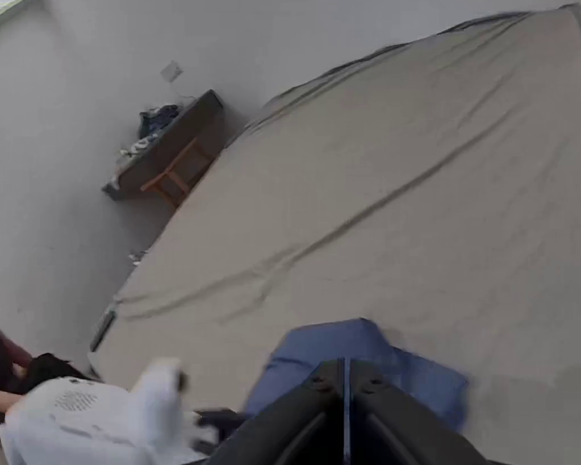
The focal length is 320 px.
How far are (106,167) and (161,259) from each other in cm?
161.0

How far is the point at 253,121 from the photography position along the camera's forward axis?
1.549 metres

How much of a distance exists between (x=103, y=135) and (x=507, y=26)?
2.564 m

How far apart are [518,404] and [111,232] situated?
8.409 feet

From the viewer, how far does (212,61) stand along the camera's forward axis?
1613mm

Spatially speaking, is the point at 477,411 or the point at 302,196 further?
the point at 302,196

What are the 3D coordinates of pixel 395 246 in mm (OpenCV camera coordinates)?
(154, 22, 459)

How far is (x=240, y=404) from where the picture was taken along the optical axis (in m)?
0.439

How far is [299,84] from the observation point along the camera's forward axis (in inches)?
59.83

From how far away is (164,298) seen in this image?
2.718 ft

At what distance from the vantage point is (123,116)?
7.443ft

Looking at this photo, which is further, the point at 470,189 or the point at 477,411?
the point at 470,189

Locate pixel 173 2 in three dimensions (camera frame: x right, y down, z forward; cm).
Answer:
(-67.0, -119.0, 137.2)

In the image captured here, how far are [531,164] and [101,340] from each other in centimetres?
125.5

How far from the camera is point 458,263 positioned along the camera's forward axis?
371 millimetres

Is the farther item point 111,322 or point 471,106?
point 111,322

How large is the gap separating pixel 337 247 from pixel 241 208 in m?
0.423

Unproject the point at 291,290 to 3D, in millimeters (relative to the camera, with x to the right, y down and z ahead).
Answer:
(1, 97, 537)

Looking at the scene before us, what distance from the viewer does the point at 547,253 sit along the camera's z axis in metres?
0.294

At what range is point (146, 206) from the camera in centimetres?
243.6

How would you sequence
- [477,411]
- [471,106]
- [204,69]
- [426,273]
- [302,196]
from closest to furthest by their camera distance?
[477,411] → [426,273] → [471,106] → [302,196] → [204,69]

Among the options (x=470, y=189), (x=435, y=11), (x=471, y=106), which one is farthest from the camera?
(x=435, y=11)

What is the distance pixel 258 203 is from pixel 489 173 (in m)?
0.569
